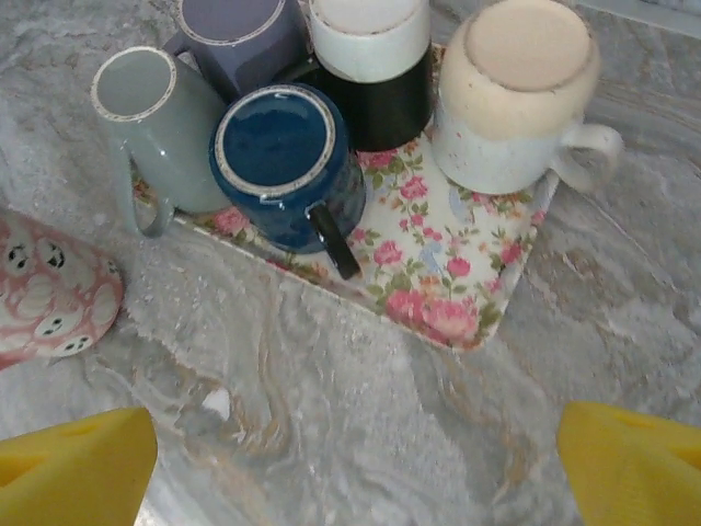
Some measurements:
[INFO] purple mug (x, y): (234,33)
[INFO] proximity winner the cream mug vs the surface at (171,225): cream mug
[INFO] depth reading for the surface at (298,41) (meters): 0.29
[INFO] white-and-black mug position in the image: (370,55)
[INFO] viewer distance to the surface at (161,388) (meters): 0.30
